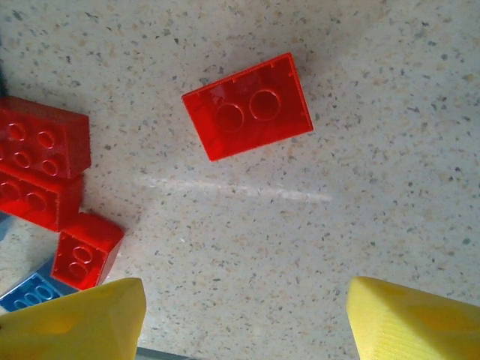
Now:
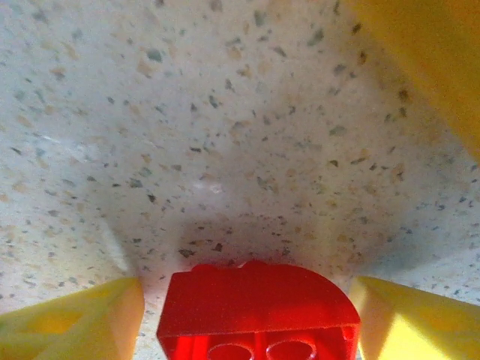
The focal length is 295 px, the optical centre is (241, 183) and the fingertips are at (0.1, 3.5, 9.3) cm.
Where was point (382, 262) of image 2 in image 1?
[331, 55]
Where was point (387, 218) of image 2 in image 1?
[318, 14]
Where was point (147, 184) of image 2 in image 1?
[172, 30]
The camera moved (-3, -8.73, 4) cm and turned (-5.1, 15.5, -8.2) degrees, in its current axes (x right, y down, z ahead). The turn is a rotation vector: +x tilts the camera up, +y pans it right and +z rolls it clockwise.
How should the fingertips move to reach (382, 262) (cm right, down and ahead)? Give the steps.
Same point in image 1: (331, 55)
Lens distortion: small
Corrected for the turn = (331, 55) rotated by (5.1, -15.5, 8.2) degrees = (269, 39)
Parallax in y = 39 − 262 = -223 px
Pixels from centre = 39 − 183 = -144 px
Depth = (focal length × move down − pixels from centre × move ahead) ÷ parallax = (295 × (-8.73) − (-144) × 4) ÷ (-223) = (-2575.35 − (-576)) ÷ (-223) = -1999.35 ÷ (-223) = 9.0 cm
Right of the camera = (x − centre x) × depth ÷ focal length = (382 − 241) × 9.0 ÷ 295 = 4.3 cm
Down from the camera = (y − centre y) × depth ÷ focal length = (262 − 183) × 9.0 ÷ 295 = 2.4 cm
Offset = (right, down, depth) − fingertips = (4.3, 2.4, 9.0) − (0.1, 3.5, 9.3) = (4.2, -1.1, -0.3) cm
If I closed now, would that point be between the fingertips? maybe
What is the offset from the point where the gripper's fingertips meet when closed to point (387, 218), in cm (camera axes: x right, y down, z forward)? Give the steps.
Same point in image 1: (318, 14)
Lens distortion: small
Corrected for the turn = (318, 14) rotated by (5.1, -15.5, 8.2) degrees = (264, -7)
Parallax in y = -7 − 218 = -225 px
Pixels from centre = -7 − 183 = -190 px
Depth = (focal length × move down − pixels from centre × move ahead) ÷ parallax = (295 × (-8.73) − (-190) × 4) ÷ (-225) = (-2575.35 − (-760)) ÷ (-225) = -1815.35 ÷ (-225) = 8.1 cm
Right of the camera = (x − centre x) × depth ÷ focal length = (387 − 241) × 8.1 ÷ 295 = 4.0 cm
Down from the camera = (y − centre y) × depth ÷ focal length = (218 − 183) × 8.1 ÷ 295 = 1.0 cm
Offset = (right, down, depth) − fingertips = (4.0, 1.0, 8.1) − (0.1, 3.5, 9.3) = (3.9, -2.5, -1.2) cm
If I closed now, would that point be between the fingertips? no
